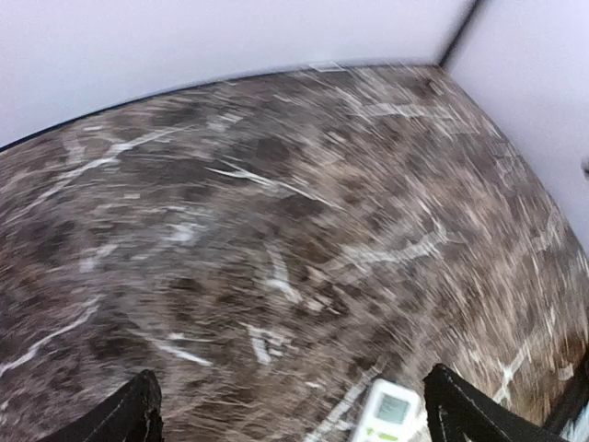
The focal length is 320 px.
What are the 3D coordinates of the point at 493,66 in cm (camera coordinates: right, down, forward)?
(52.9, -39.6, 61.9)

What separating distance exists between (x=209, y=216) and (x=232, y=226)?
1.14 inches

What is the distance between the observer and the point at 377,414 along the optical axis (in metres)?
0.27

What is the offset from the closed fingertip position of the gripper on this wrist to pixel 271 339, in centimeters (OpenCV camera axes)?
(-1.7, 6.3, 20.7)

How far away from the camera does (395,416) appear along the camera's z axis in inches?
10.44

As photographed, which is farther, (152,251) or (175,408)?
(152,251)

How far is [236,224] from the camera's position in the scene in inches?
14.04

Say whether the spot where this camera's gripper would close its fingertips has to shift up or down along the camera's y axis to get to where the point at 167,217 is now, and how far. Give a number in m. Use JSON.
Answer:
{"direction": "up", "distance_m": 0.059}

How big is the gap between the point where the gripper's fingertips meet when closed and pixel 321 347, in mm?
227

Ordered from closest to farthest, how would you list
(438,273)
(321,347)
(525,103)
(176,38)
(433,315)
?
(321,347)
(433,315)
(438,273)
(176,38)
(525,103)

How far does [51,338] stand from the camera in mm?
250

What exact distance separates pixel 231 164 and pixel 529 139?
71.5cm

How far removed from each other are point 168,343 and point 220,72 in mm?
432

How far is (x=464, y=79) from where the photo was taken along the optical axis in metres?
0.71

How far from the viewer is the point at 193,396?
25.8 centimetres

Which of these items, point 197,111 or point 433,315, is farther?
point 197,111

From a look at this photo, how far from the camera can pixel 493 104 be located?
66.2cm

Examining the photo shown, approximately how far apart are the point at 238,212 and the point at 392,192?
0.21 meters

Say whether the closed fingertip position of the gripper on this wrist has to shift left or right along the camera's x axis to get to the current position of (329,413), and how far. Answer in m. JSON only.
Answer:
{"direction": "right", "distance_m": 0.040}

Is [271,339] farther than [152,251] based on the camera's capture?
No

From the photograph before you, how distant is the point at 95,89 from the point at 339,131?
1.270 feet

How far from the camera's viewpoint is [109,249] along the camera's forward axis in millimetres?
312

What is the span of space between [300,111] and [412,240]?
25.7 centimetres

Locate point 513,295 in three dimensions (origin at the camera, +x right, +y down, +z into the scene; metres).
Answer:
(0.339, 0.109, 0.379)

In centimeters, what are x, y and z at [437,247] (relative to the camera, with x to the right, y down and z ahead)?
(20.4, 3.4, 39.3)

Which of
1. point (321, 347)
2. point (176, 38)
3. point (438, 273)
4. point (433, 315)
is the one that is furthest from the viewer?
point (176, 38)

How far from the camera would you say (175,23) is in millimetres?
379
